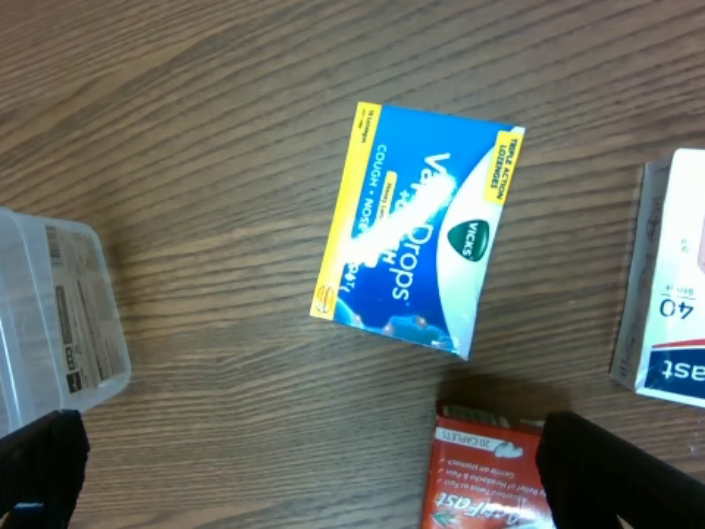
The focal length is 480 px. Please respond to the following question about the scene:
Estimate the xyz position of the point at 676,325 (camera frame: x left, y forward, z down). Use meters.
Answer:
(-0.135, 0.213, 0.026)

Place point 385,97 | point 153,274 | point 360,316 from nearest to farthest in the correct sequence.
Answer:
point 360,316 < point 385,97 < point 153,274

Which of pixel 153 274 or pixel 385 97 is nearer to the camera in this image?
pixel 385 97

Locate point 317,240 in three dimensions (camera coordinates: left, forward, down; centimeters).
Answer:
(2.0, 27.4, -1.4)

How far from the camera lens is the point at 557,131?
0.253 meters

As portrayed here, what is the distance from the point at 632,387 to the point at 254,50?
262mm

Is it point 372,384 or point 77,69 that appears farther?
point 77,69

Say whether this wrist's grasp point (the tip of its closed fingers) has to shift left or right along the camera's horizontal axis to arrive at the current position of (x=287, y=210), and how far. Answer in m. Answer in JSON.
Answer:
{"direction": "left", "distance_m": 0.029}

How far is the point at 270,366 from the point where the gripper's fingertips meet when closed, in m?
0.191

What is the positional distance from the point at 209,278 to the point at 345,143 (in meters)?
0.115

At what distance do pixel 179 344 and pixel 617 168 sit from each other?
0.857 feet

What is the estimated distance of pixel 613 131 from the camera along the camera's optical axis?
250mm

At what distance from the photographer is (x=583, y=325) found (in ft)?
0.832

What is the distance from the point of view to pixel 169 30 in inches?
11.25

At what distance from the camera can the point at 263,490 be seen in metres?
0.282

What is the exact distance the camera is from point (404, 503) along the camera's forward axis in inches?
10.61

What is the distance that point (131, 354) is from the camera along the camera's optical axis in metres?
0.294

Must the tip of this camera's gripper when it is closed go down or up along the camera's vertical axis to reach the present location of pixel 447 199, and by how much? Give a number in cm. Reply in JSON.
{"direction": "up", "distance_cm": 6.5}

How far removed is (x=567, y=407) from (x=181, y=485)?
9.06 inches

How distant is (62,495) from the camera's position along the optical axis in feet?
0.274

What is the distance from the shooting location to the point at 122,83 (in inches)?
11.46

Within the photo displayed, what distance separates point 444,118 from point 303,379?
161mm

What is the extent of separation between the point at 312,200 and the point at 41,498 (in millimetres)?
213

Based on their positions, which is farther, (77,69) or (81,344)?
(77,69)

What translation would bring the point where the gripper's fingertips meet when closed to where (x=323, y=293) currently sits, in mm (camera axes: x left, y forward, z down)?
(6, 150, -20)

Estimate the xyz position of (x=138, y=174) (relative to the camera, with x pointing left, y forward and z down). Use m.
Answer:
(0.136, 0.291, -0.058)

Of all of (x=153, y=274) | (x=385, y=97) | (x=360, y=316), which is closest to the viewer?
(x=360, y=316)
